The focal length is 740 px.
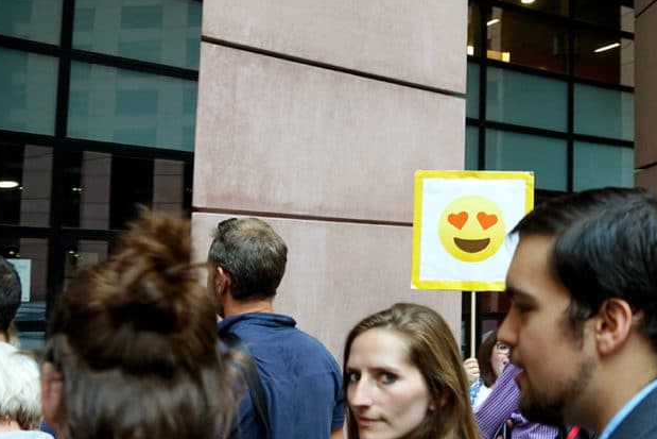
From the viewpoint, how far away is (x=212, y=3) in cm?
441

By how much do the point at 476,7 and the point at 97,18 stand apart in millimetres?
5254

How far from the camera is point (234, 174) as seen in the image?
4.32 meters

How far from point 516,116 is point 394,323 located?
29.4 feet

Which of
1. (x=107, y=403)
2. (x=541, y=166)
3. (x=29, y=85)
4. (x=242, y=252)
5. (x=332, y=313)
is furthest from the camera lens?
(x=541, y=166)

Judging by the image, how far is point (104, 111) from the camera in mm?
8839

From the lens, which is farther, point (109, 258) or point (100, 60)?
point (100, 60)

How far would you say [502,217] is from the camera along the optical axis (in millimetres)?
4232

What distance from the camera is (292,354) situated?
3041 mm

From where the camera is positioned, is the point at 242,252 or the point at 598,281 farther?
the point at 242,252

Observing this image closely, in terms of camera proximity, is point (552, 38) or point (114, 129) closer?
point (114, 129)

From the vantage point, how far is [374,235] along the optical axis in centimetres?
468

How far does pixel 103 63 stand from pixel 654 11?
5.95 m

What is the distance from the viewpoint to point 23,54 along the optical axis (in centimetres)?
841

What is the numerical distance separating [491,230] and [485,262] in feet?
0.62

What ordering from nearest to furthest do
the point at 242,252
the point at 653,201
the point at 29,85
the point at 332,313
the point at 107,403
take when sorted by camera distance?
the point at 107,403 → the point at 653,201 → the point at 242,252 → the point at 332,313 → the point at 29,85

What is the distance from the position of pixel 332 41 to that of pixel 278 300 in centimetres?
164

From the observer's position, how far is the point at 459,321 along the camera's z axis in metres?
4.86

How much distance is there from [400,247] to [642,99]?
346 centimetres

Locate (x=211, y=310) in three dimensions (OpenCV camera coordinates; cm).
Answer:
(-19, 15, 120)

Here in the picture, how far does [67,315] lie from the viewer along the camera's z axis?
1149mm

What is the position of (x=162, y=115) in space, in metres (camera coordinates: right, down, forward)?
(-1.95, -1.23, 9.15)

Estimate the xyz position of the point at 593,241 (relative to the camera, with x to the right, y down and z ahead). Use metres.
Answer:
(0.47, 0.04, 1.26)
